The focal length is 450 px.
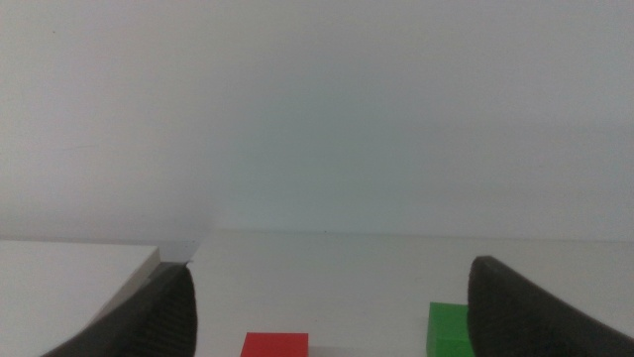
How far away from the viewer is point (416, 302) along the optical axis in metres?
0.493

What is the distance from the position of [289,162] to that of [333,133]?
0.075 meters

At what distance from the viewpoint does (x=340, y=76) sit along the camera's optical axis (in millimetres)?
593

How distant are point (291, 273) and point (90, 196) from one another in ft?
1.102

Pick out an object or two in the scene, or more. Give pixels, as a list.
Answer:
- red cube (274,344)

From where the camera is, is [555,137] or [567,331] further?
[555,137]

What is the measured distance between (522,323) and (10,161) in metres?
0.748

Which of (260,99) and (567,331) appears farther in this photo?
(260,99)

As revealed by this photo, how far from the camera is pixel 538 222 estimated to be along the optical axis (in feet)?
2.141

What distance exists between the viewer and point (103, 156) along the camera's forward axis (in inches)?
25.34

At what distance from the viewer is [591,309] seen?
48.1 cm

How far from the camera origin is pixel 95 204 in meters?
0.669

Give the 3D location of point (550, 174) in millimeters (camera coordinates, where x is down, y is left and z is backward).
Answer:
(-9, -318, -628)

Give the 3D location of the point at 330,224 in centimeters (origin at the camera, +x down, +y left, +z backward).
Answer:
(6.5, -1.3, -66.4)

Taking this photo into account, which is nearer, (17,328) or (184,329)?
(184,329)

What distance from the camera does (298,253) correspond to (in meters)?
0.603

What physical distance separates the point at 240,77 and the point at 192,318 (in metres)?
0.520

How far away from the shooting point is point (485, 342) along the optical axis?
0.354 feet
